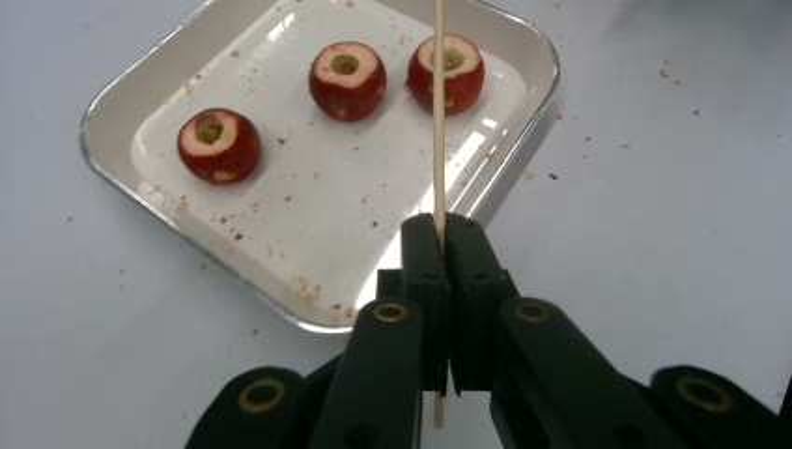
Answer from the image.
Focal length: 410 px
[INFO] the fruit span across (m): 0.03
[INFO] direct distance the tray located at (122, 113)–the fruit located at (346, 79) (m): 0.10
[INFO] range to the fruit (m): 0.15
